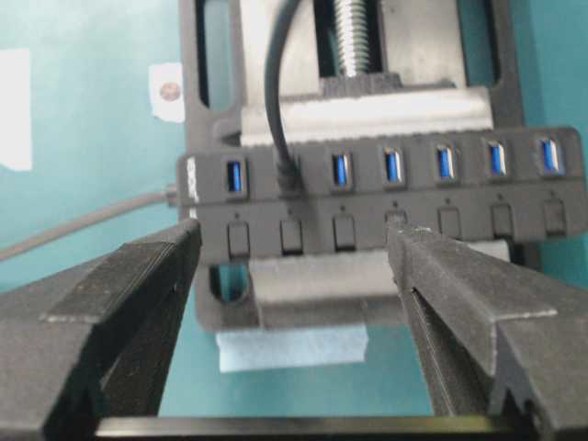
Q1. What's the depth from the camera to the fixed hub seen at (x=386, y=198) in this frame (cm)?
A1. roughly 23.3 cm

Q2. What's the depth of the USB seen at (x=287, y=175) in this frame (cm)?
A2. roughly 21.4 cm

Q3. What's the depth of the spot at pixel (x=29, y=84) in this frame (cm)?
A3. roughly 29.7 cm

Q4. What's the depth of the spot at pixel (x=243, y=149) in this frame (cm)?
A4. roughly 23.6 cm

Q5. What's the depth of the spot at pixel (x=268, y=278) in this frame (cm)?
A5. roughly 22.9 cm

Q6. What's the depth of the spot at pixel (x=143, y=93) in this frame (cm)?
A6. roughly 29.5 cm

